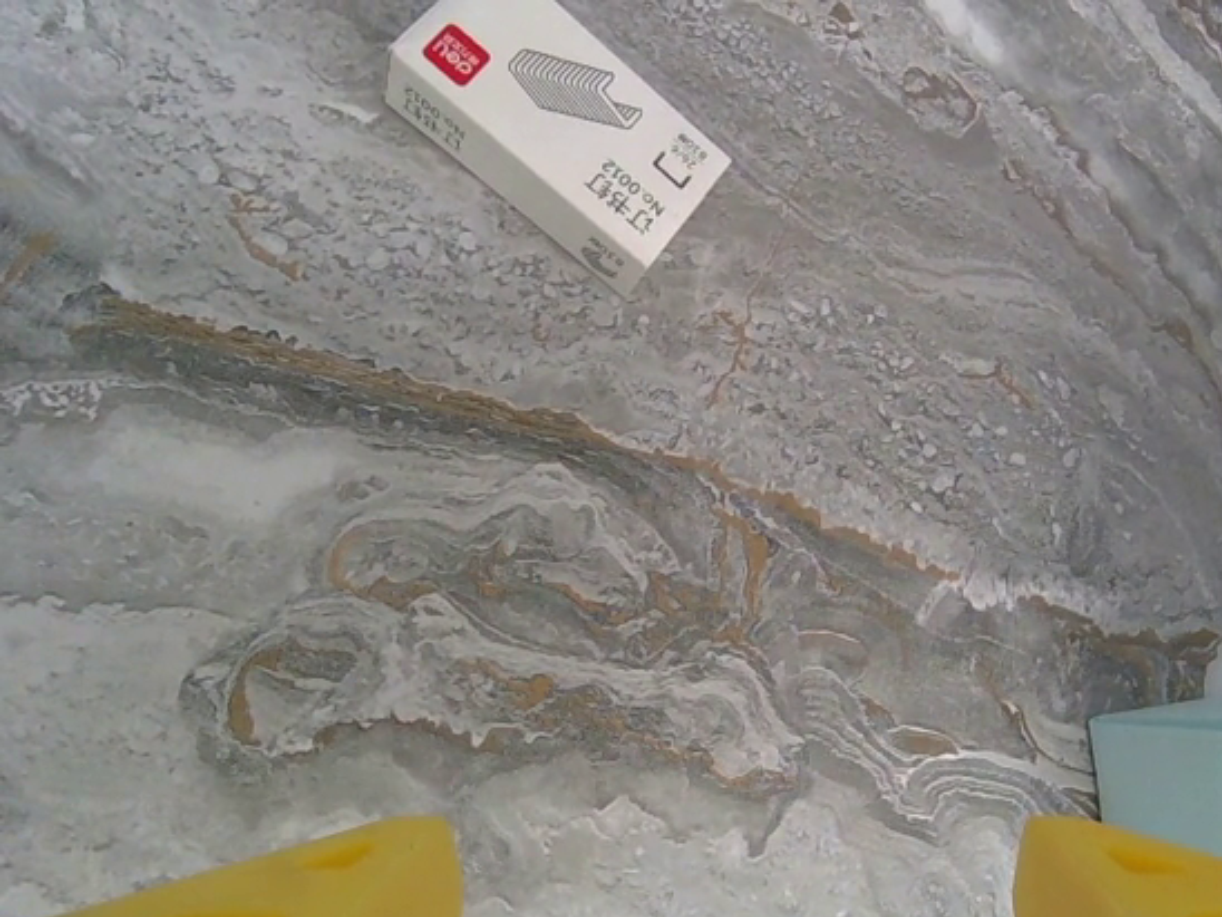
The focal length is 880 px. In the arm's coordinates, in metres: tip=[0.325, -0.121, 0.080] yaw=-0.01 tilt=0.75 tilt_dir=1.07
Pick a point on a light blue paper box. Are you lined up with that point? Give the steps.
Light blue paper box: at (1200, 779)
Spot straight below the gripper: (586, 805)
Error right in the picture ≈ 0.117 m
Error up in the picture ≈ 0.002 m
Picture right, in the arm's axes = (cos(yaw), sin(yaw)) = (cos(-0.01), sin(-0.01)) = (1.000, -0.010)
Picture up, in the arm's axes = (-sin(yaw), cos(yaw)) = (0.010, 1.000)
Move = error right × picture right + error up × picture up = 0.117 × (1.000, -0.010) + 0.002 × (0.010, 1.000) = (0.117, 0.001) m
Goal = tip + move = (0.325, -0.121) + (0.117, 0.001) = (0.442, -0.120) m
Distance to move = √(0.117² + 0.001²) = 0.117 m
Lined up (within 0.02 m)? 0.117 ≥ 0.02, so no
